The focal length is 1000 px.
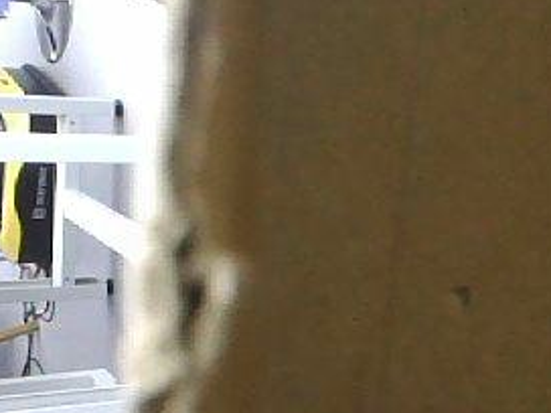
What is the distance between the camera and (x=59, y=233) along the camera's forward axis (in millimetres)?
3291

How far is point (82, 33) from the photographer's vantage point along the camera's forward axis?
335.6 centimetres

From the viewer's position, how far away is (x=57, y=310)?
3642mm

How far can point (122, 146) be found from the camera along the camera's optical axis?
2093mm

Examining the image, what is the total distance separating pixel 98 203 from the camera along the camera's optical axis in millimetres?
2956

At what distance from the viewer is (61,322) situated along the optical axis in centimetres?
360.0

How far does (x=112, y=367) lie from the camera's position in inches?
124.79

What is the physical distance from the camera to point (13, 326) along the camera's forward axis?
371.3cm

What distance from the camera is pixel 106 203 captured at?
125.44 inches

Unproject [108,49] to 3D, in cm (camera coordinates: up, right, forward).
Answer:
(49.1, -52.4, 314.4)

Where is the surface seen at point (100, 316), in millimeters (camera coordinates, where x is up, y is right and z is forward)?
(-364, -576, 3251)
